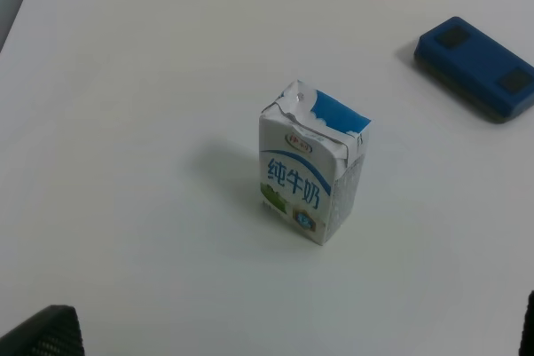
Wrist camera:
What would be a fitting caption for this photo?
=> Small milk carton on a white table
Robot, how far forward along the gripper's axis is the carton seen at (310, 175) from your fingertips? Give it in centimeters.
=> 24 cm
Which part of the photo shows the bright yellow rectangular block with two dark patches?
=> It's dark blue, at the upper right
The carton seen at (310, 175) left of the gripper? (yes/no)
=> no
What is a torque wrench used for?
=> It is used to tighten a bolt or nut to a specific torque.
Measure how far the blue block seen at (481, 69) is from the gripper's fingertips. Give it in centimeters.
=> 43 cm
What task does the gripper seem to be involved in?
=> Probably picking up a small carton
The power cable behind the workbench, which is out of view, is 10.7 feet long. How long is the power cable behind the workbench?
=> The power cable is 10.7 feet long.
